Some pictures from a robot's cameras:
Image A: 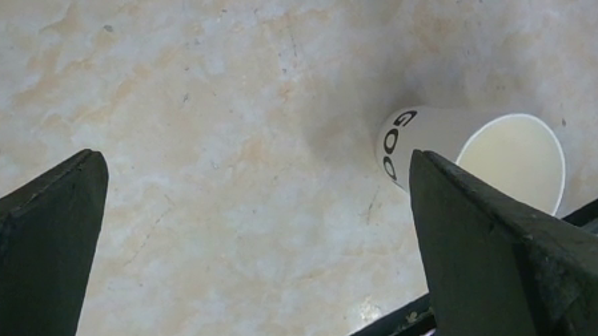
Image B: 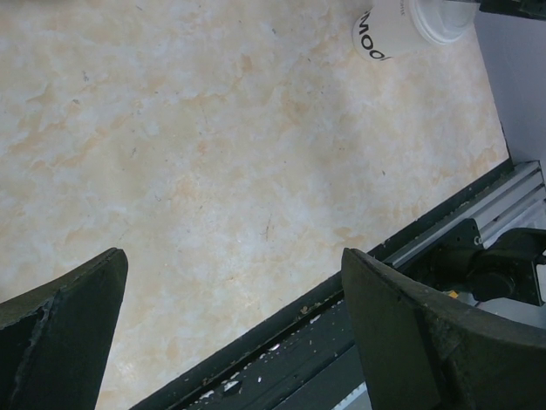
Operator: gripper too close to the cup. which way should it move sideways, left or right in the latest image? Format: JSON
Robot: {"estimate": "left"}
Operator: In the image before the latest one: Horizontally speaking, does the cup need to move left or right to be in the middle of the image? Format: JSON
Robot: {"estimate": "left"}
